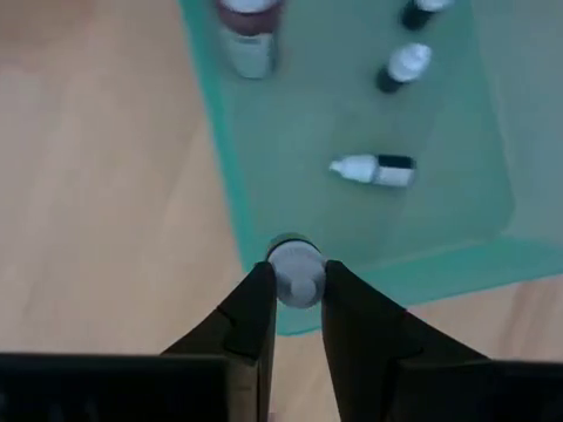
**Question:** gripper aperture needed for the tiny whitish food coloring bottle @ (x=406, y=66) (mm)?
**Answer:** 19 millimetres

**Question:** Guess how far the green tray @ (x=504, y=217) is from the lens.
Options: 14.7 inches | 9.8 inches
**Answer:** 9.8 inches

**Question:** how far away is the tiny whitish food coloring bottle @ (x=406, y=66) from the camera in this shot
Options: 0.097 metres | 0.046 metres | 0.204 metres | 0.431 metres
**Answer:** 0.204 metres

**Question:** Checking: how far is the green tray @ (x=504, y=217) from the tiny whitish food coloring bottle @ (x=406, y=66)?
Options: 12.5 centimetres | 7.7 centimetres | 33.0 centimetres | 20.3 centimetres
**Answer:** 12.5 centimetres

